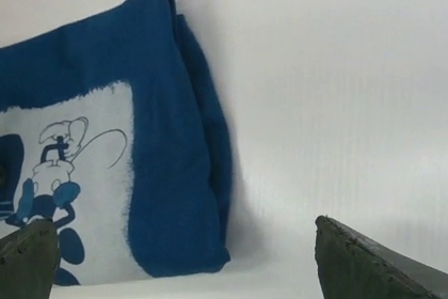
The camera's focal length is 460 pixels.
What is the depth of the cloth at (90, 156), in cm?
35.4
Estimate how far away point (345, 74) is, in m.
0.291
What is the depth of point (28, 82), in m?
0.385
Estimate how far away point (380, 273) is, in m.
0.098
